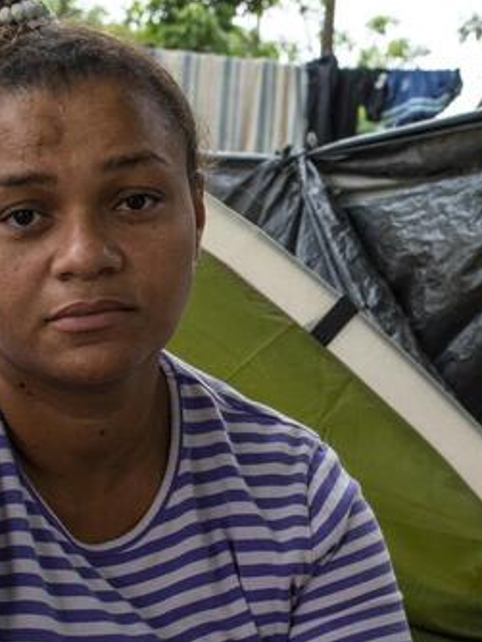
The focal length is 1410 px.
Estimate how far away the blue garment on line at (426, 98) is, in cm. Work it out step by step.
Endpoints: (381, 89), (461, 89)
True size ~ 34.2 cm
Size in pixels = 461 - 381 = 80 px
Distance from the camera = focal length * true size / size in pixels = 1410 * 34.2 / 80 = 602.8 cm
